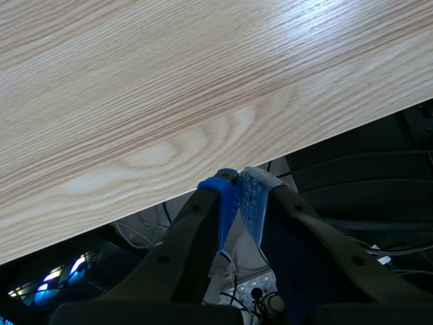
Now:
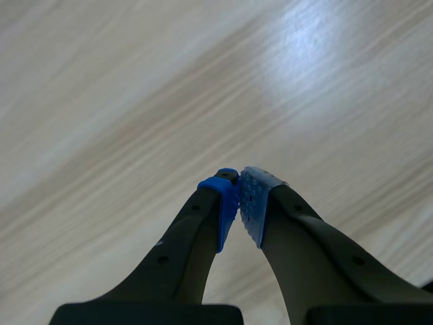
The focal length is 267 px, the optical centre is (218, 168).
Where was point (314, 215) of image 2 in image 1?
on the gripper
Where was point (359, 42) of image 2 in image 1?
out of view
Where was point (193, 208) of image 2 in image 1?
on the gripper
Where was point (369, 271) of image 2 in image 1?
on the gripper
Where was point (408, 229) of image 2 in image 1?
[357, 75]
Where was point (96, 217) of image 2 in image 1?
[33, 14]
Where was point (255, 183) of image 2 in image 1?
on the gripper
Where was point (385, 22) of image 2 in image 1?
out of view
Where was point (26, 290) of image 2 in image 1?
out of view
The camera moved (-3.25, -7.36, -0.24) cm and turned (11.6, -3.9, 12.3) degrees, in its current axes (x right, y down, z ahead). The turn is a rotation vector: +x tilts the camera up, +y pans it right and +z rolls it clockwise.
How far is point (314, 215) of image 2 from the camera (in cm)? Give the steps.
Match in image 1: it moves with the camera, so can't triangulate
Estimated depth ≈ 8.9 cm
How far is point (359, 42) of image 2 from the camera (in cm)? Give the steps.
Match in image 1: out of view, so can't triangulate
Estimated depth ≈ 17.2 cm
